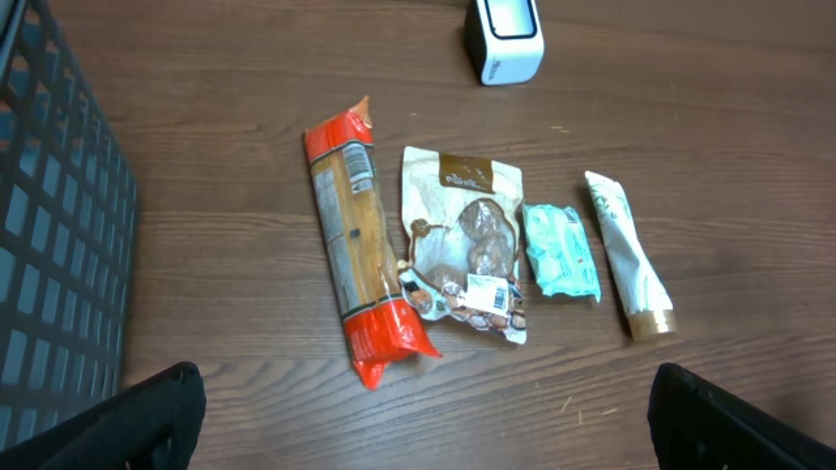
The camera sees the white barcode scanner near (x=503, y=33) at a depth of 22.2 inches.
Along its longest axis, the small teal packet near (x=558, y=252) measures 4.4 inches.
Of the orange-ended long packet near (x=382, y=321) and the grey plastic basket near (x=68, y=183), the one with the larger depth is the orange-ended long packet.
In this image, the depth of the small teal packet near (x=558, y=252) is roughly 19.2 inches.
